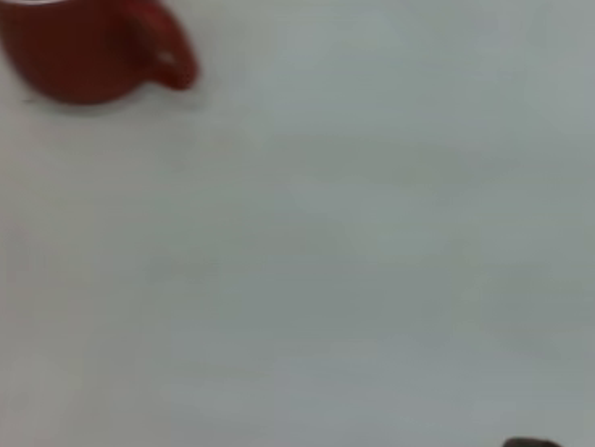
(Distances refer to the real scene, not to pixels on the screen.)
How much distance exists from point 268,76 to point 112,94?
0.093 m

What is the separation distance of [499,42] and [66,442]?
1.124 ft

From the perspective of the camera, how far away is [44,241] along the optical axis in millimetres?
557

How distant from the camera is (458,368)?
50.2 cm

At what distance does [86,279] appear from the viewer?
544 millimetres

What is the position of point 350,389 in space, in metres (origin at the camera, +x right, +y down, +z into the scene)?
(0.027, 0.085, 0.501)

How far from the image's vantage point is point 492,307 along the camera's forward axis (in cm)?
51.8

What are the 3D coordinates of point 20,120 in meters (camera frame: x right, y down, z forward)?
(-0.163, -0.061, 0.599)

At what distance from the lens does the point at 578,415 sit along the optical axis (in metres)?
0.485

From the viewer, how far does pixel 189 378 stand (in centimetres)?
51.1

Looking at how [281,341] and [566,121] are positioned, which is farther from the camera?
[566,121]

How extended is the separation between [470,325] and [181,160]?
0.193 m

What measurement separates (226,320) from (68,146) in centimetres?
15.0

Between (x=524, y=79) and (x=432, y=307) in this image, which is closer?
(x=432, y=307)

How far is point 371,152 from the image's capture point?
0.571m

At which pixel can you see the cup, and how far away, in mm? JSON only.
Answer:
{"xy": [73, 44], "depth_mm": 551}

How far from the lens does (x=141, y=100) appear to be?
1.969 ft
